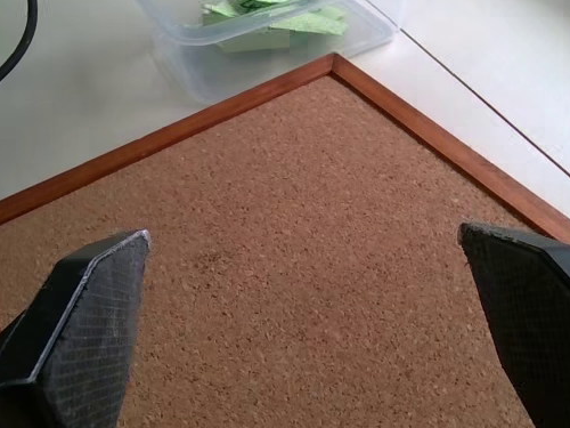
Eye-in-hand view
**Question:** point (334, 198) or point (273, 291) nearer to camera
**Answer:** Point (273, 291).

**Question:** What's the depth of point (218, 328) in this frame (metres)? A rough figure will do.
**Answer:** Around 0.21 metres.

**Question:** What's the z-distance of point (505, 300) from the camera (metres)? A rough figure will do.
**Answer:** Around 0.09 metres.

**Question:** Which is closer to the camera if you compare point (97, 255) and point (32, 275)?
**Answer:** Point (97, 255).

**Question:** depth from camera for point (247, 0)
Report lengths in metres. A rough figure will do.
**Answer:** Around 0.36 metres.

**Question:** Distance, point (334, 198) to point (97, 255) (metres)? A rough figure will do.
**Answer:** Around 0.19 metres.

